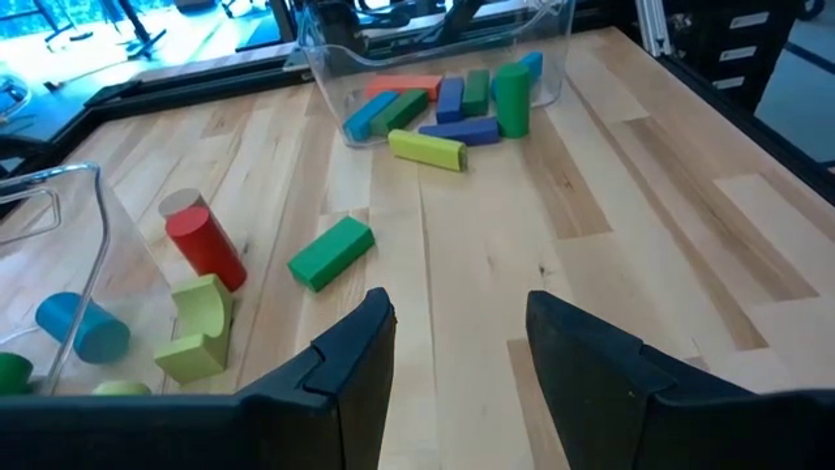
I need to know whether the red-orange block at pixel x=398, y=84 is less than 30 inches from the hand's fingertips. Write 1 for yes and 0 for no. 1
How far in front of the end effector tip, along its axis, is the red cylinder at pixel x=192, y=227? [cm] 16.6 centimeters.
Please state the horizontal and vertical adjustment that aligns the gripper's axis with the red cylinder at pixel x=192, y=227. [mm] 162 millimeters to the left / 32 millimeters down.
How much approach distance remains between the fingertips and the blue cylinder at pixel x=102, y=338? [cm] 13.4 centimeters.
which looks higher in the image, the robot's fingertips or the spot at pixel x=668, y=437 The robot's fingertips.
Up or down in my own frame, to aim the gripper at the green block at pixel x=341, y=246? Down.
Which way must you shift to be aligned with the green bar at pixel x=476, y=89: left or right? Right.
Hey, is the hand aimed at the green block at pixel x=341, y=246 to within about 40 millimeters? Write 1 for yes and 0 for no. 0
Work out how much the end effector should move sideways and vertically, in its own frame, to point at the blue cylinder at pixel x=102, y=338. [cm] 21.6 centimeters to the left / 9.7 centimeters down.
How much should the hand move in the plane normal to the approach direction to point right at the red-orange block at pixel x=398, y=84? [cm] 3.5 centimeters to the left / 5.7 centimeters up.
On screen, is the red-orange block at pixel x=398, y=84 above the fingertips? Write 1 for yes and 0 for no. 1.
